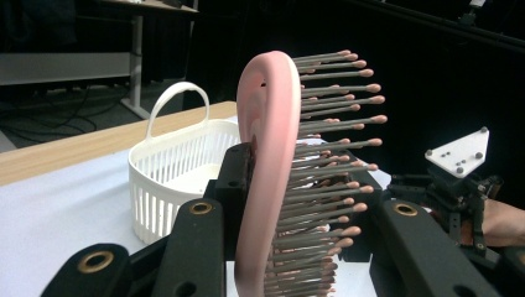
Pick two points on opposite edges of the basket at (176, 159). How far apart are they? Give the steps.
True size ≈ 16.0 cm
Edge pixels: (133, 223), (209, 104)
Size in pixels = √((209 − 133)² + (223 − 104)²) = 141 px
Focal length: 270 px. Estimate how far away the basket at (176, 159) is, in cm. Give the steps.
Distance = focal length × true size ÷ size in pixels = 270 × 16.0 ÷ 141 = 30.6 cm
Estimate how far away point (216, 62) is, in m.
1.62
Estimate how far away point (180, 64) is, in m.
2.38
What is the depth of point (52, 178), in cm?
33.3
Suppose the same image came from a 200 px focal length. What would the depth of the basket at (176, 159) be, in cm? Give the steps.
Distance = focal length × true size ÷ size in pixels = 200 × 16.0 ÷ 141 = 22.7 cm
